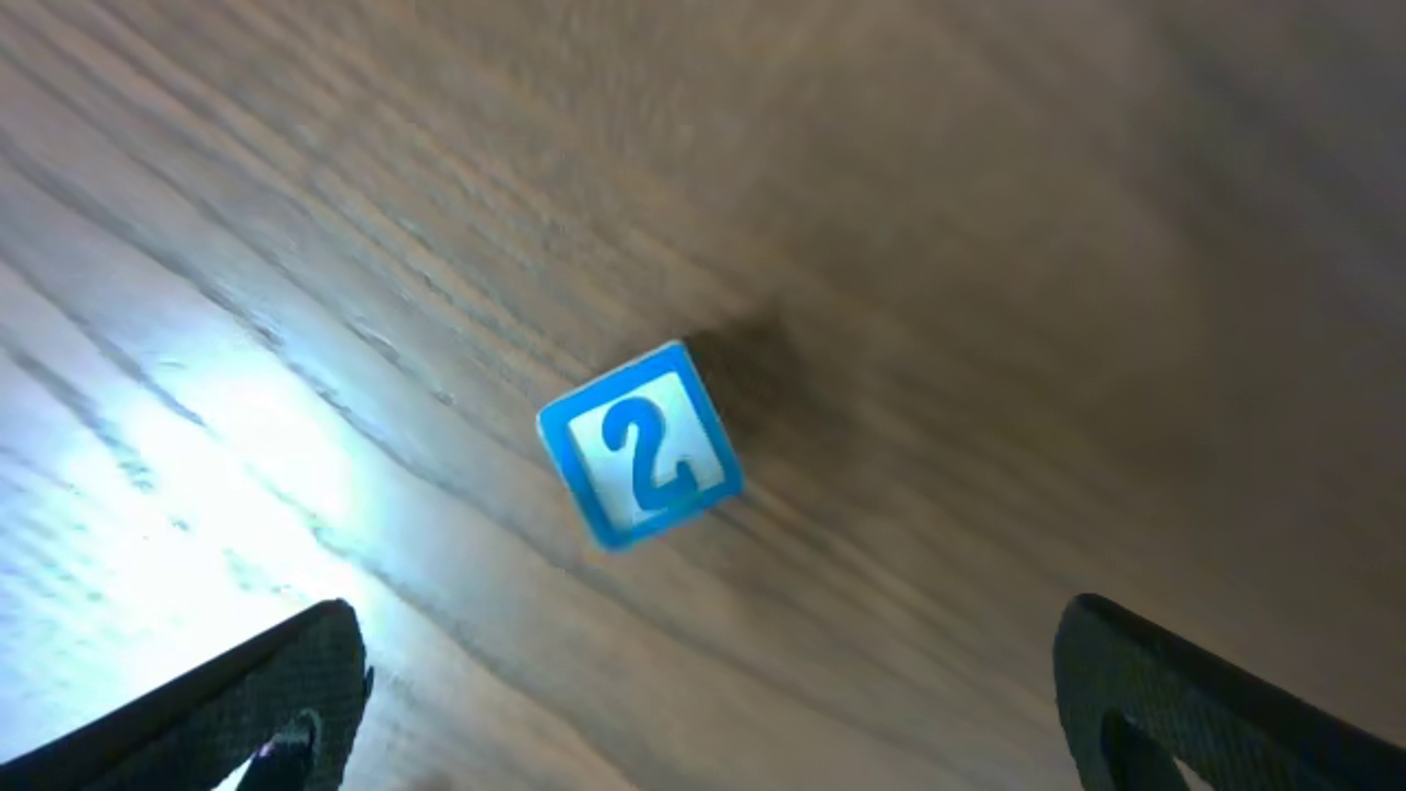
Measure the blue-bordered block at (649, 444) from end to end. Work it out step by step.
Actual size ≈ 3.0 cm
Endpoints: (567, 486), (714, 412)
Apparent size = sqrt((714 - 567)^2 + (486 - 412)^2) = 165 px
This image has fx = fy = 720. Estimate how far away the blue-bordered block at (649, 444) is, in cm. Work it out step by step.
Distance = focal length * actual size / apparent size = 720 * 3.0 / 165 = 13.1 cm
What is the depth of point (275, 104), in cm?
15.1
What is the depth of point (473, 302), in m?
0.156
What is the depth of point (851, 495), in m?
0.162
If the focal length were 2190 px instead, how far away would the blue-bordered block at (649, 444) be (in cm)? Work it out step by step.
Distance = focal length * actual size / apparent size = 2190 * 3.0 / 165 = 39.8 cm
